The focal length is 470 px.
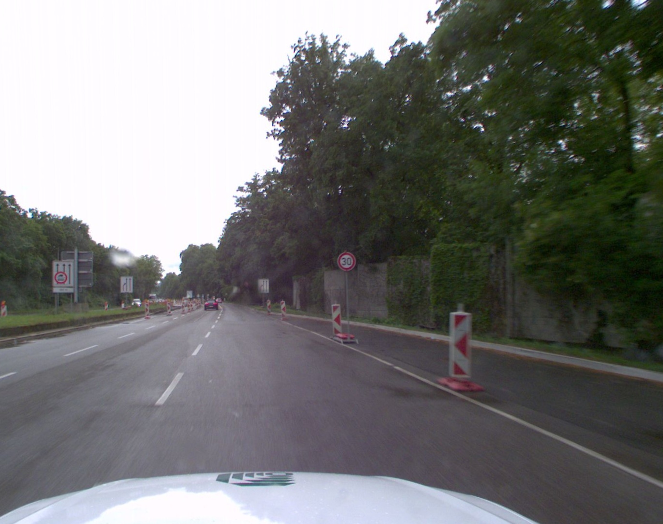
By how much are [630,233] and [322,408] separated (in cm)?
1045

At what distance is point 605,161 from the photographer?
15.7m

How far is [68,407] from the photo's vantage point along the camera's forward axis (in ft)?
19.8

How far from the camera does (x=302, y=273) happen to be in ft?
173

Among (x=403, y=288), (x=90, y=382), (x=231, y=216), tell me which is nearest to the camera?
(x=90, y=382)

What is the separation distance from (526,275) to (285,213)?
26.0 m

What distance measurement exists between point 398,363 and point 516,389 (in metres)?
3.21

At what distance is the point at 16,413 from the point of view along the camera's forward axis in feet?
18.2

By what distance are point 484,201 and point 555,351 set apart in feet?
24.6

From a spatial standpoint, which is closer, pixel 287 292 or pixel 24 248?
pixel 24 248

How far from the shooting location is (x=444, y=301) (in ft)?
73.5

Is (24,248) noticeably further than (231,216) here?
No

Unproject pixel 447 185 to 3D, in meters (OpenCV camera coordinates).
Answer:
(5.28, -3.53, 24.21)

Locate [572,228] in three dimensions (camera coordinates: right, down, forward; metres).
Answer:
(4.79, -0.63, 10.76)

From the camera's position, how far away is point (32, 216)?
66712 millimetres

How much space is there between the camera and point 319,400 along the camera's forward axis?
7022 mm

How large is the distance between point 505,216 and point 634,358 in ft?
23.5

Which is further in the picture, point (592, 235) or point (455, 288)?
point (455, 288)

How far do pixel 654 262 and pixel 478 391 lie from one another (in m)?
5.38

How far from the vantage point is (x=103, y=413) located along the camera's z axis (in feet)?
18.9

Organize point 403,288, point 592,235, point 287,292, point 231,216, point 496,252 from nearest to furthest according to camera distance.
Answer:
point 592,235 < point 496,252 < point 403,288 < point 287,292 < point 231,216

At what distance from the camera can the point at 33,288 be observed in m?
59.8

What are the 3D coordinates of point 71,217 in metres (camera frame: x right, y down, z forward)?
(-44.17, -7.48, 73.86)
